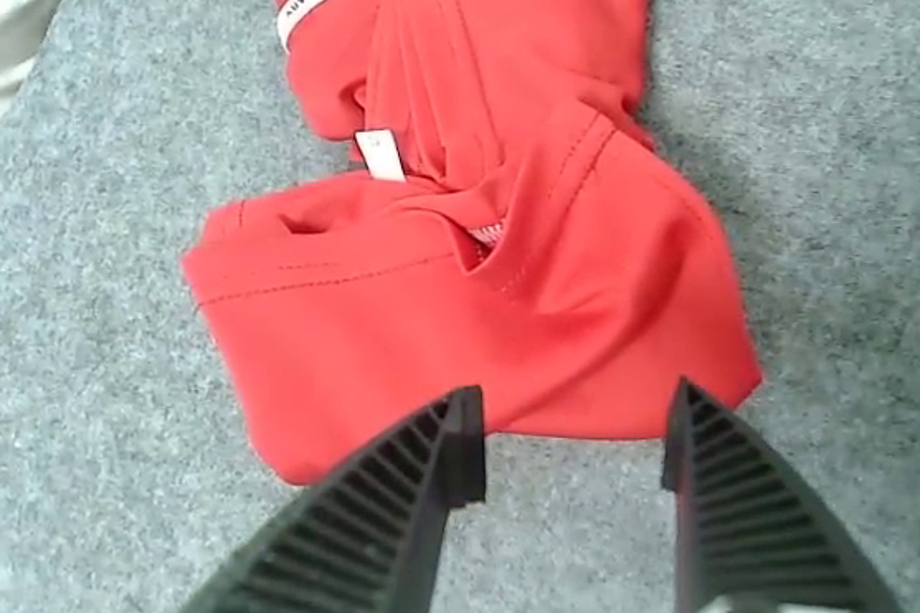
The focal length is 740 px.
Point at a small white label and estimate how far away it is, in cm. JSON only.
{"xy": [380, 151], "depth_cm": 22.9}
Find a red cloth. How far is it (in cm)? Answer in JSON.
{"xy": [483, 27], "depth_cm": 23.4}
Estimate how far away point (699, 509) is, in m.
0.10
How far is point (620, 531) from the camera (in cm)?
22.8
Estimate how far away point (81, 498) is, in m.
0.27
